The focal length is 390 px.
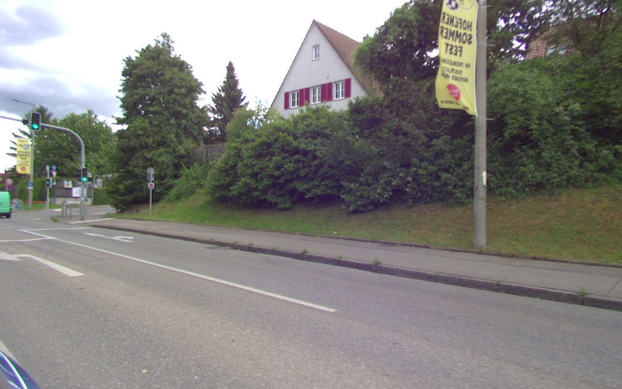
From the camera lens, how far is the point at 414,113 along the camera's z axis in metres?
13.2

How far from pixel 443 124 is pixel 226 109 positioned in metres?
25.1

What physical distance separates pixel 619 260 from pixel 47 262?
1170 cm

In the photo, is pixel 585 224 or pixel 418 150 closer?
pixel 585 224

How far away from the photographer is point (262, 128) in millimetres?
18406

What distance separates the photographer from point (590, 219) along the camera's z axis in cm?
884

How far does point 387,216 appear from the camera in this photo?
12.8 meters

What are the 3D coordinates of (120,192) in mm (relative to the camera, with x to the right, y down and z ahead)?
(-13013, -170, 27478)

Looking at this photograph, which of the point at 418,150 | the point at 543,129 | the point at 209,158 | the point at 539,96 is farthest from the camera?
the point at 209,158

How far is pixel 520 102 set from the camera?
32.7ft

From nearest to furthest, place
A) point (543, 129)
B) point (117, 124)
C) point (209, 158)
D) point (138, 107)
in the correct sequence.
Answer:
point (543, 129) → point (209, 158) → point (138, 107) → point (117, 124)

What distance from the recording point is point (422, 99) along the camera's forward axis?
1273 cm

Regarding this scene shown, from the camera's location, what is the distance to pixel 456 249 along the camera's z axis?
9444 mm

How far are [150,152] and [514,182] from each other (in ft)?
74.3

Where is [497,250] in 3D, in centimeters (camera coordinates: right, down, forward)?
(432, 126, 896)

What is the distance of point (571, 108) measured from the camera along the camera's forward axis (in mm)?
10374

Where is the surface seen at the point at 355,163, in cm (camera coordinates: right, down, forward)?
(156, -107, 1372)

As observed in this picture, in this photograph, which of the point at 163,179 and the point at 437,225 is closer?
the point at 437,225

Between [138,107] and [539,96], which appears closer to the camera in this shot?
[539,96]

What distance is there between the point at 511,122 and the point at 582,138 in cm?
193

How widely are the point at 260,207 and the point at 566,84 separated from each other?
1252 cm

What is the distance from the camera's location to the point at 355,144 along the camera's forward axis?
1407 cm

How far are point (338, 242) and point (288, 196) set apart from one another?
4.93 meters
